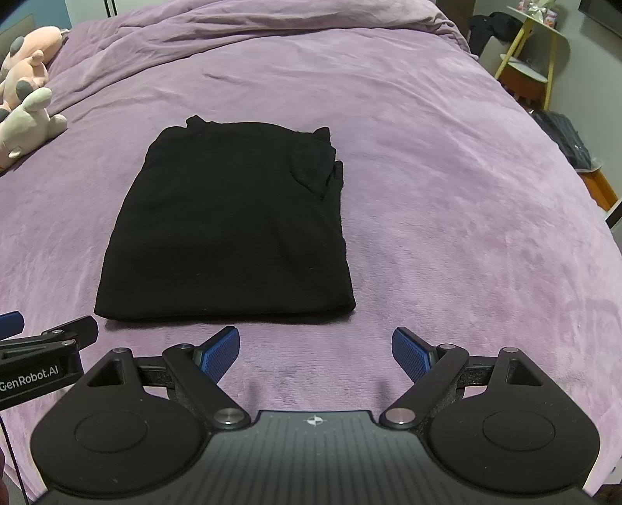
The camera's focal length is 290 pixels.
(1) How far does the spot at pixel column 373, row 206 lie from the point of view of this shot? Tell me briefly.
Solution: The depth of the spot at pixel column 373, row 206 is 28.0 cm.
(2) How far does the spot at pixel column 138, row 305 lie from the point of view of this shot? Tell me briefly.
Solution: The depth of the spot at pixel column 138, row 305 is 20.7 cm.
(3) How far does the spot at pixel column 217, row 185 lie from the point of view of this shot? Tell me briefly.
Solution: The depth of the spot at pixel column 217, row 185 is 25.8 cm.
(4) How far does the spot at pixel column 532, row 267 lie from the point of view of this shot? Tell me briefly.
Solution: The depth of the spot at pixel column 532, row 267 is 23.4 cm.
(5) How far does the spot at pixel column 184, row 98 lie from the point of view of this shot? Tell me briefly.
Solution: The depth of the spot at pixel column 184, row 98 is 43.7 cm.
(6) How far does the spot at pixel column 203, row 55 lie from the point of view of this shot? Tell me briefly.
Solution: The depth of the spot at pixel column 203, row 55 is 57.7 cm.
